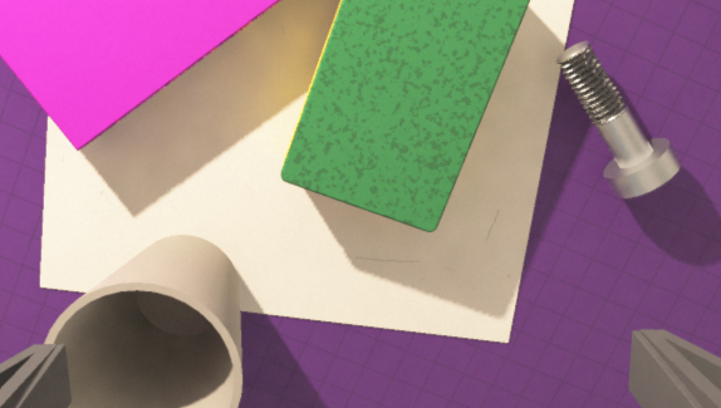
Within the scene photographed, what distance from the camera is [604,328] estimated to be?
41.0 centimetres

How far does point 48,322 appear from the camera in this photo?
40.0 cm

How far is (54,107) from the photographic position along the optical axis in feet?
1.135

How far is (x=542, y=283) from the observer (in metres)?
0.403

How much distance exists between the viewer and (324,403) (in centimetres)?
41.6

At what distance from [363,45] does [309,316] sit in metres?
0.137

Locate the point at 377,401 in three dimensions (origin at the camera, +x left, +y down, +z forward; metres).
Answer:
(-0.008, 0.096, 0.416)

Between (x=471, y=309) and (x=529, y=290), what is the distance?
0.029 metres

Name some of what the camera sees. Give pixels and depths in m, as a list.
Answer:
- bolt (618, 128): 0.361 m
- cup (155, 355): 0.378 m
- sponge (403, 80): 0.339 m

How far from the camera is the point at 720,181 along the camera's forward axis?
393 mm

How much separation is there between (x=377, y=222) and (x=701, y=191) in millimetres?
149

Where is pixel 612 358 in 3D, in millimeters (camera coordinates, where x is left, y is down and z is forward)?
(-121, 74, 414)

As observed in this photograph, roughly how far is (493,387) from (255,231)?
5.45 inches

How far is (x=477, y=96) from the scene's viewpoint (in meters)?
0.342

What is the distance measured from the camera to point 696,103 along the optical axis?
38.4cm
